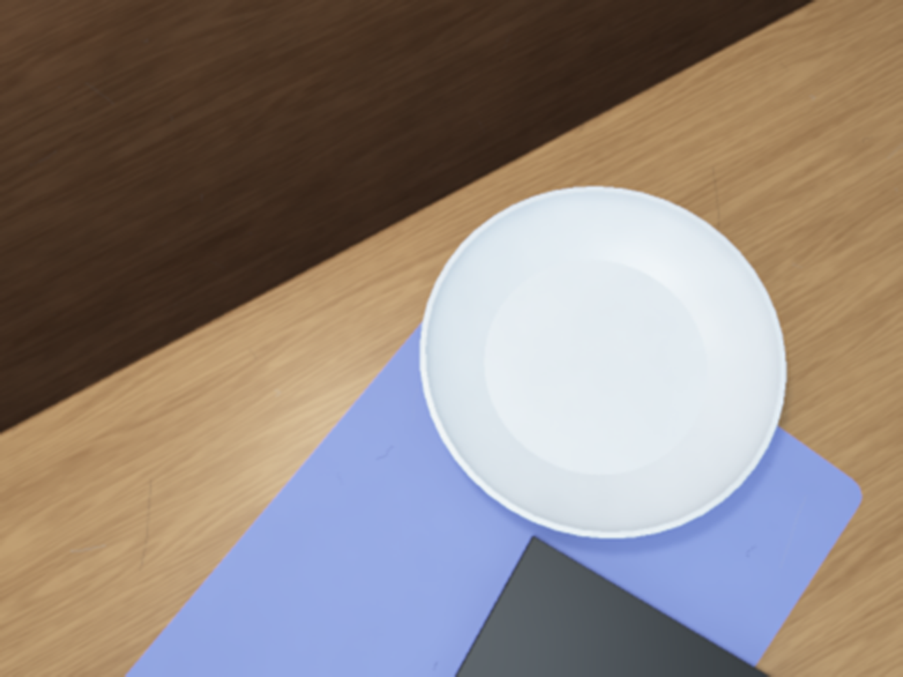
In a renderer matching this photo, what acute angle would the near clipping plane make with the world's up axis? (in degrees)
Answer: 73°.
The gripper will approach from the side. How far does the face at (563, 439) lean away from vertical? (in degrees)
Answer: 90°.
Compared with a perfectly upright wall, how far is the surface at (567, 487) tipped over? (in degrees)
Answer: 63°.
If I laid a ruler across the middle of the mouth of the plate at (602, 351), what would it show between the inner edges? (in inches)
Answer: 7.5 in.
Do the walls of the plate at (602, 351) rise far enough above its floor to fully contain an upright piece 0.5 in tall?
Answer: Yes.
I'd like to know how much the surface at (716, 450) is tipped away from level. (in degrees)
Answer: 30°.
